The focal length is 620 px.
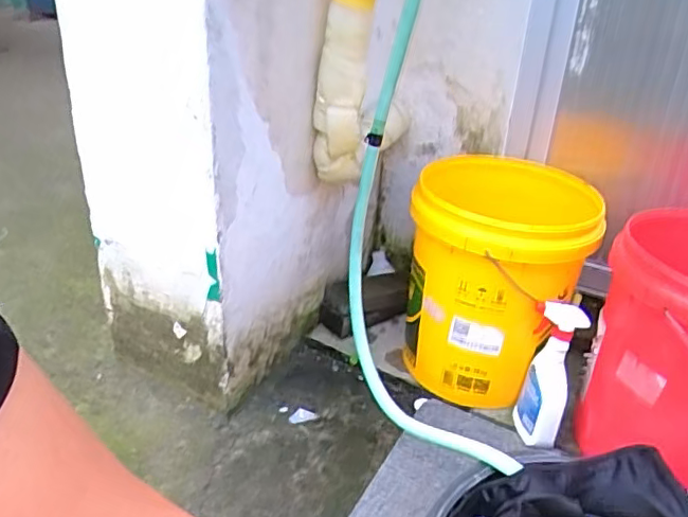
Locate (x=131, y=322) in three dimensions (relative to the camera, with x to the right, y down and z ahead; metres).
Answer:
(-0.368, 0.111, 1.072)

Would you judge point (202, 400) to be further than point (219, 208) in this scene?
Yes

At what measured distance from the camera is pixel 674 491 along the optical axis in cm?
74.3

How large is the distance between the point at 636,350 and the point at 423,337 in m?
0.354

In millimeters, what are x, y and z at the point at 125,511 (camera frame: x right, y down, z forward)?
(-87, 101, 247)

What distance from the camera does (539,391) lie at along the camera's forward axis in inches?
40.54

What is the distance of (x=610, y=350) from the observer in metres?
0.962

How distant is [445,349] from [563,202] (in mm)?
315

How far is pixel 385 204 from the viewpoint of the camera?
139.1 centimetres

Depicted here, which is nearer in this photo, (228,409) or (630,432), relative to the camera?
(630,432)

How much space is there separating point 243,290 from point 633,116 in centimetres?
74.2

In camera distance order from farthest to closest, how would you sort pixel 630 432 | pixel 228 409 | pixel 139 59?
1. pixel 228 409
2. pixel 630 432
3. pixel 139 59

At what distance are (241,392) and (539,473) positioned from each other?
1.691 feet

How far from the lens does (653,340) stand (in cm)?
88.1

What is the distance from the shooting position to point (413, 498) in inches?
37.17

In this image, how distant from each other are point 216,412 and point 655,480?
67.0cm

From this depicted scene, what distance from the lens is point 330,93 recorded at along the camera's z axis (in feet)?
3.159

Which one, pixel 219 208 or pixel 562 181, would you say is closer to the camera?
pixel 219 208

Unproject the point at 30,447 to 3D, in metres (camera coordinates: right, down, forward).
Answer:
(-0.107, 0.064, 0.210)

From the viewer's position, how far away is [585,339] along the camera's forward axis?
1.144 metres

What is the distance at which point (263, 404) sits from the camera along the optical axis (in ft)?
3.608

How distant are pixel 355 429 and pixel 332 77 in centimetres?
58.6

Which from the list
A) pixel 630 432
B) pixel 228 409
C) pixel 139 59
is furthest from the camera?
pixel 228 409
